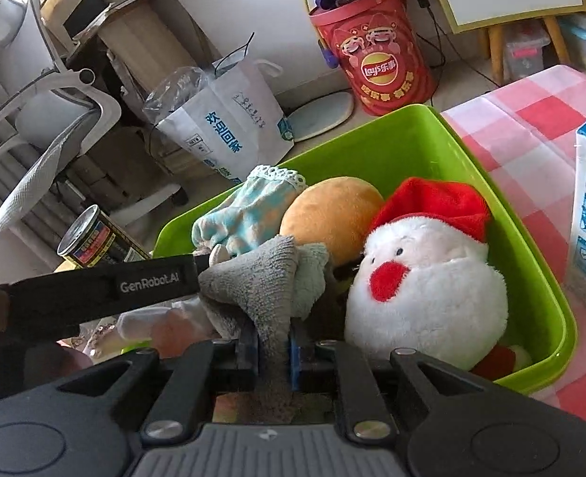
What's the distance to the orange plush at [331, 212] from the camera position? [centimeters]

18.7 centimeters

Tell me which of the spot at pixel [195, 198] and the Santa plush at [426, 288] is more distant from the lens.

the spot at pixel [195, 198]

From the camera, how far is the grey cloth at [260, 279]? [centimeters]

13.2 centimeters

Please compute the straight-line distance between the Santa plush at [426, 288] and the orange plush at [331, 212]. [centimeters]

7.8 centimeters

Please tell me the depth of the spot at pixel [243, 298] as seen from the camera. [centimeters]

13.3 centimeters

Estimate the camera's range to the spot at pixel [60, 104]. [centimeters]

87.9 centimeters

